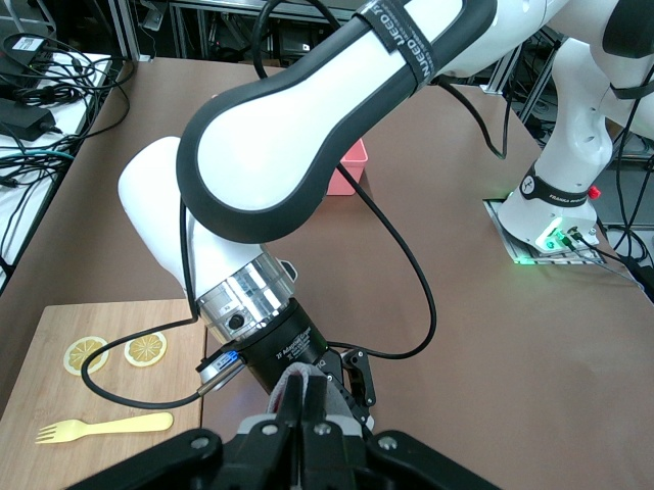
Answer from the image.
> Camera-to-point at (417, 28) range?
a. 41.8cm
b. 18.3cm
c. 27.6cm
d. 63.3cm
c
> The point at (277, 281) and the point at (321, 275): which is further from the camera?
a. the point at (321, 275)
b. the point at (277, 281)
a
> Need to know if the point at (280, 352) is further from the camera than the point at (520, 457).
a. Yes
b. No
b
